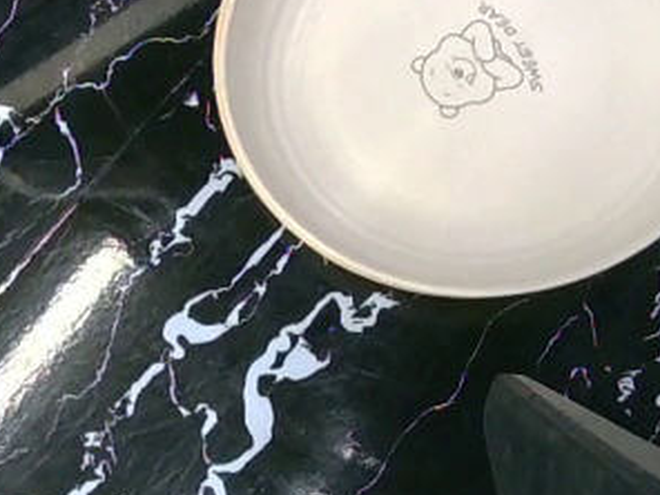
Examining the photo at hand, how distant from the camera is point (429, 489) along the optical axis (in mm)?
341

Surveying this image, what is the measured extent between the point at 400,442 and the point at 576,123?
0.475ft

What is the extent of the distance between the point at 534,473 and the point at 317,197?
9.36 inches

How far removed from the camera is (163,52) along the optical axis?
0.388 metres

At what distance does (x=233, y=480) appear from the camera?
34.6 cm

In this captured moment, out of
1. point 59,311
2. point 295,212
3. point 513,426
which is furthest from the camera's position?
point 59,311

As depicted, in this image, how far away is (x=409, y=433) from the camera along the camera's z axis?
0.346 metres

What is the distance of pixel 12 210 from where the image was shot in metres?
0.377

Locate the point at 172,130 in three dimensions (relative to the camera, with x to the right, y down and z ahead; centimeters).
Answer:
(-6.9, -5.1, 38.0)

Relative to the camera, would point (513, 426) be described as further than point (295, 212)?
No

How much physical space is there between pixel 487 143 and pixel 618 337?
92 millimetres

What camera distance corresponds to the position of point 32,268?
37.1cm

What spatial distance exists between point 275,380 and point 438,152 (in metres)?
0.114

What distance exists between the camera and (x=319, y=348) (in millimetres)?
356

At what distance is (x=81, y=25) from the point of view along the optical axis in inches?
15.50

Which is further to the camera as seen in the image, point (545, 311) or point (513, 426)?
point (545, 311)

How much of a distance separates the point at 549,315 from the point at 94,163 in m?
0.202

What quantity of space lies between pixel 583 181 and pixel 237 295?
14.5cm

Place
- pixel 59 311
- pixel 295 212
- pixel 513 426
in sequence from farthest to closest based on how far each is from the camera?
pixel 59 311 → pixel 295 212 → pixel 513 426

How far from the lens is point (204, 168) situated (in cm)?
37.5

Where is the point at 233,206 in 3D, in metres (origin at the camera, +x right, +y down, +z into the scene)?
(-0.042, -0.017, 0.371)

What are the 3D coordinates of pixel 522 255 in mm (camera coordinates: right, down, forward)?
(73, 3, 344)
